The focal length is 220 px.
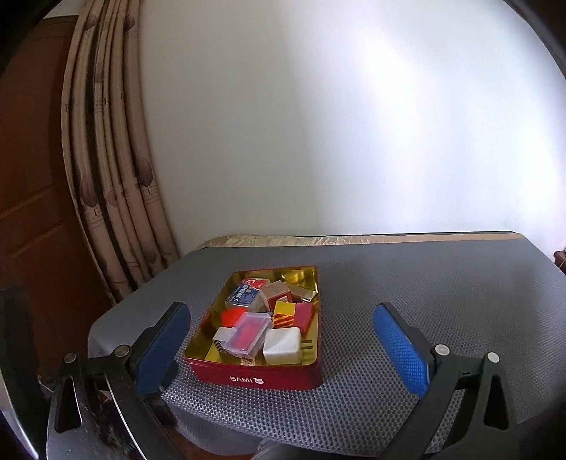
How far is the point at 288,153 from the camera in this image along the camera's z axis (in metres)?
0.62

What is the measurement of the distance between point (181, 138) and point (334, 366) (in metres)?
0.86

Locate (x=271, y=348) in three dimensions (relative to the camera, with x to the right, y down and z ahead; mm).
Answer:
(-15, 137, 252)

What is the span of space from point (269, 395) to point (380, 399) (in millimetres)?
133

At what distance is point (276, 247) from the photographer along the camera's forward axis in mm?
652

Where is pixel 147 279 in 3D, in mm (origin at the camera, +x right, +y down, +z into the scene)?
(-594, 172, 813)

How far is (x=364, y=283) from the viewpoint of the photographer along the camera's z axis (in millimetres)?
405

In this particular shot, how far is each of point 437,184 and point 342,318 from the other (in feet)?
1.61

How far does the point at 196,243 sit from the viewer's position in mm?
893

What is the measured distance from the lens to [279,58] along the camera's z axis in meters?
0.50

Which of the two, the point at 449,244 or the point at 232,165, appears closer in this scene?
the point at 449,244

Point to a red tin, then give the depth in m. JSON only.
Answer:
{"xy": [262, 377], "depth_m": 0.212}

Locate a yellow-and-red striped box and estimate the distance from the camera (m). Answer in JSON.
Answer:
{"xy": [284, 314], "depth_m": 0.290}

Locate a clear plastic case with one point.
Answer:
[249,334]

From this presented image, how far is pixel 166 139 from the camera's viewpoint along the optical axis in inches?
29.02

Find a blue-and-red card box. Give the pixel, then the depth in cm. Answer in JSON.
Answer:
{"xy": [244, 294], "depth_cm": 37.3}

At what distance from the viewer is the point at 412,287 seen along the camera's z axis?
357 mm

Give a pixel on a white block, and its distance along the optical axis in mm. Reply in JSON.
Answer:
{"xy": [282, 346], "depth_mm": 252}

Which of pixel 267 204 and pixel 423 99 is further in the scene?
pixel 267 204

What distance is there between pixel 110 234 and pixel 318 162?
31.80 inches

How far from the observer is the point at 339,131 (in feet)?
1.79

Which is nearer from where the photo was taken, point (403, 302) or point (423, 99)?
point (403, 302)
